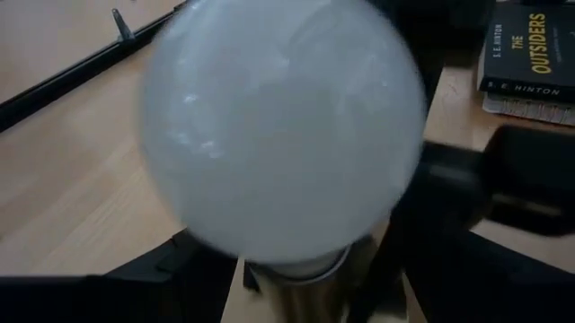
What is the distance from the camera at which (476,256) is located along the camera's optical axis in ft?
0.215

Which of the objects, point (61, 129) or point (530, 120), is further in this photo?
point (61, 129)

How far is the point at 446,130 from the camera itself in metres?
0.246

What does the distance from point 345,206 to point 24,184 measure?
33.9 centimetres

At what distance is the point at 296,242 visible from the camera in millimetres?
63

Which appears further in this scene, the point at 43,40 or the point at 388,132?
the point at 43,40

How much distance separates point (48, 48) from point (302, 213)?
63.9 cm

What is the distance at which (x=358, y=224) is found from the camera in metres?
0.064

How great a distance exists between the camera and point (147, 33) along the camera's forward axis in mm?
480

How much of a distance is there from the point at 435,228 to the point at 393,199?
25mm

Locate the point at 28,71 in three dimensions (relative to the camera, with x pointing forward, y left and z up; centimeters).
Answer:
(43.3, 39.3, 13.9)

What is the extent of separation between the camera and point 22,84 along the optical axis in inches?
15.78

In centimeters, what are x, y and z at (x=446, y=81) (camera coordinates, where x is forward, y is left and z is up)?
(29.9, -16.2, 8.5)

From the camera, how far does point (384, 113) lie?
0.199 feet

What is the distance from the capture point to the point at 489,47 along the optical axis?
282 millimetres

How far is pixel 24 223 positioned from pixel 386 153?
0.999ft

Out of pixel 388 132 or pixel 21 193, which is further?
pixel 21 193
